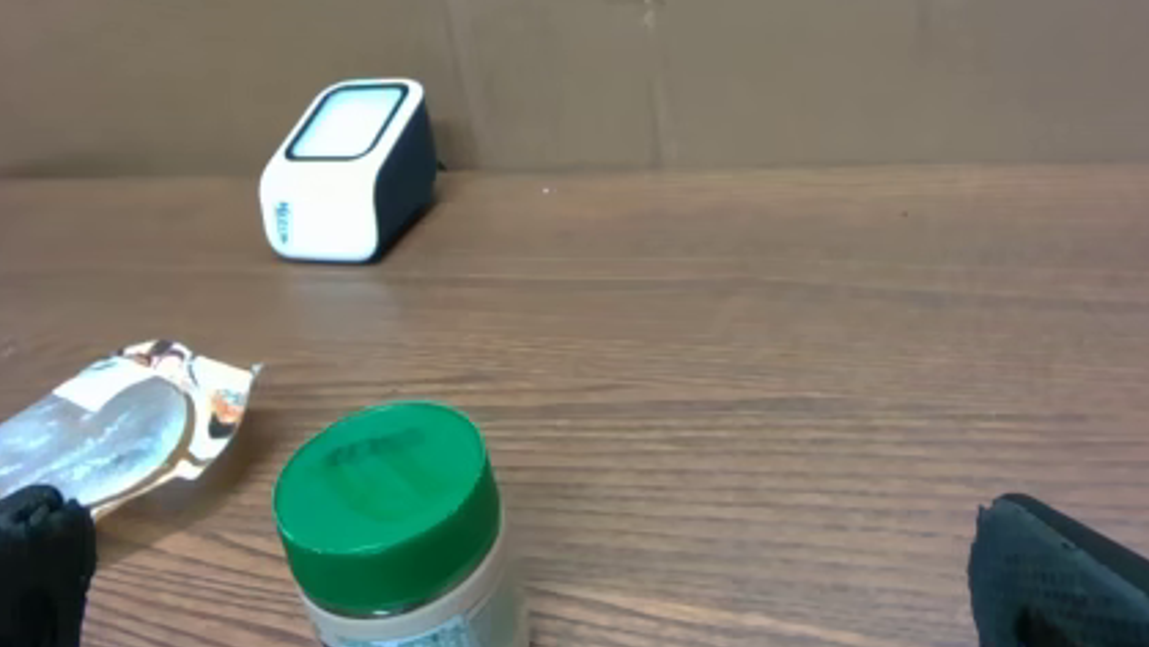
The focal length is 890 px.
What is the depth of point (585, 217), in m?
0.60
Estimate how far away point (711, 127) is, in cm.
62.9
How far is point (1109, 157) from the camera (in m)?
0.55
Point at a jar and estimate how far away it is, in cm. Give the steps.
Position in the image: (388, 503)
Endpoints: (304, 593), (507, 535)
Span in the image = sqrt((507 - 304)**2 + (593 - 535)**2) = 211 px
Physical span ~ 6.0 cm
Depth = focal length * physical span / span in the image = 890 * 6.0 / 211 = 25.3 cm
